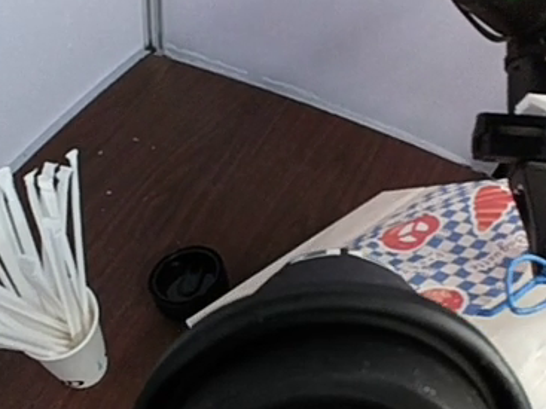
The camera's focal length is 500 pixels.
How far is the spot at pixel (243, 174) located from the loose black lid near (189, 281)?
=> 214 mm
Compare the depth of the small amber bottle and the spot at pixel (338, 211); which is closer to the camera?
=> no small amber bottle in this image
